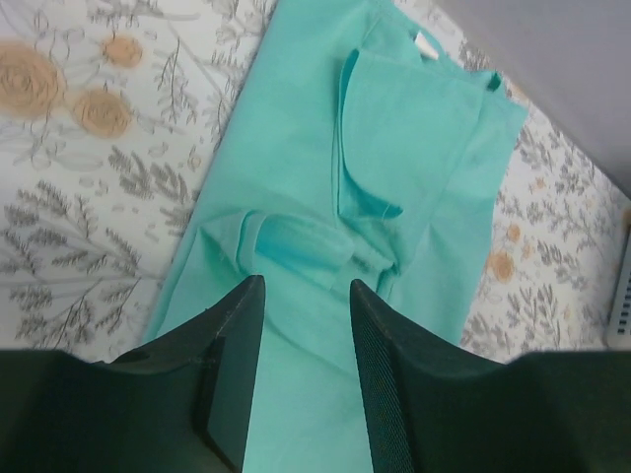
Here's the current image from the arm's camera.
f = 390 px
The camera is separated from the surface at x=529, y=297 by 0.392 m.
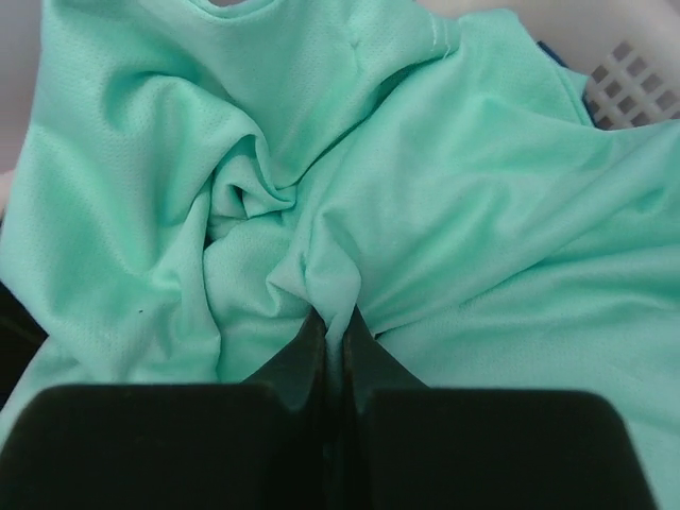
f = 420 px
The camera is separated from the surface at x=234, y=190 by 0.152 m.
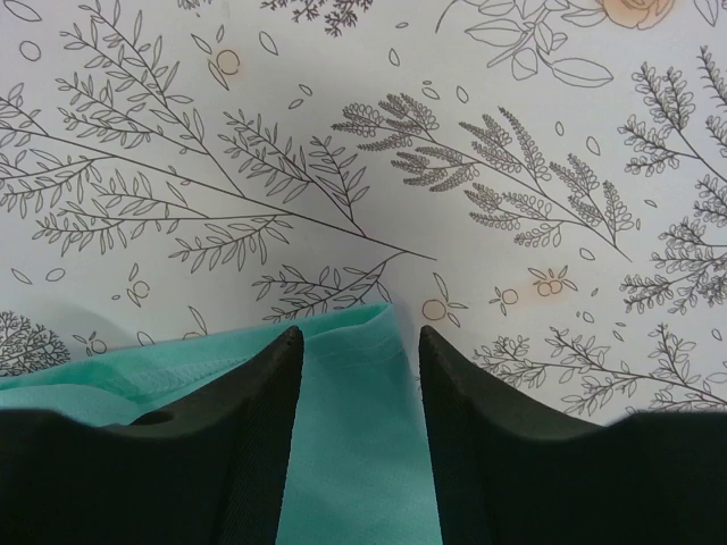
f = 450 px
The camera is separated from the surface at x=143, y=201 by 0.151 m.
